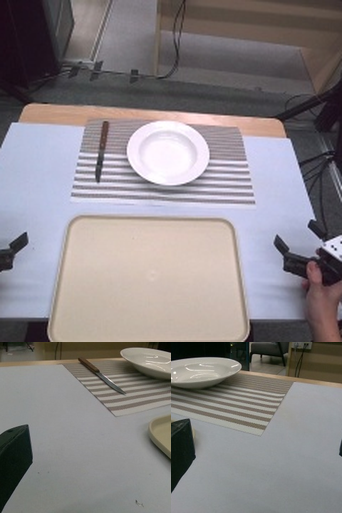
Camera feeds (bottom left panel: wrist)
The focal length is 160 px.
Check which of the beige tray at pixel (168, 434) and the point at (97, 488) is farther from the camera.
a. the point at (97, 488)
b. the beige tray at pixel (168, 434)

b. the beige tray at pixel (168, 434)

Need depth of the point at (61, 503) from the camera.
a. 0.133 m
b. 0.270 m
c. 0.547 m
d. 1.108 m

a. 0.133 m

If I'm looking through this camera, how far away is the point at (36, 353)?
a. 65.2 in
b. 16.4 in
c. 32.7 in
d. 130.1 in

a. 65.2 in

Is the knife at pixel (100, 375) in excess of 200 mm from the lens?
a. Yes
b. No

a. Yes

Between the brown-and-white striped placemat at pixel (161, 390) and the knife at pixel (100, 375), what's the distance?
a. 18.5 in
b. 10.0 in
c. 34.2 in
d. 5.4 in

d. 5.4 in

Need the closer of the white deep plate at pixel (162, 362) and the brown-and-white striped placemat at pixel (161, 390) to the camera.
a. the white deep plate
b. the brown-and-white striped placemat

b. the brown-and-white striped placemat

